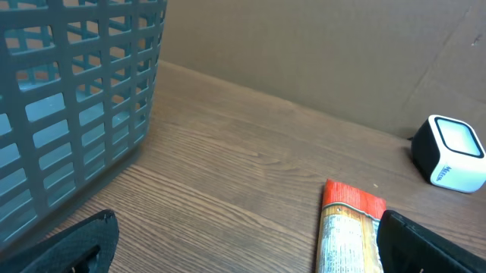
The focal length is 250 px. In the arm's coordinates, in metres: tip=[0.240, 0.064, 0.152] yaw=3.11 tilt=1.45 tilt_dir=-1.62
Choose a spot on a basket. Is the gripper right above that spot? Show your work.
Basket: pixel (80, 45)
Spot straight below the gripper: below the picture
Error right in the picture ≈ -0.121 m
Error up in the picture ≈ 0.117 m
Picture right, in the arm's axes = (cos(yaw), sin(yaw)) = (cos(3.11), sin(3.11)) = (-1.000, 0.032)
Picture up, in the arm's axes = (-sin(yaw), cos(yaw)) = (-0.032, -1.000)
Move = error right * picture right + error up * picture up = -0.121 * (-1.000, 0.032) + 0.117 * (-0.032, -1.000) = (0.117, -0.121) m
Target = tip + move = (0.240, 0.064) + (0.117, -0.121) = (0.357, -0.057) m
Distance to move = sqrt(0.117^2 + (-0.121)^2) = 0.168 m
Lined up (within 0.02 m)? 0.168 >= 0.02, so no
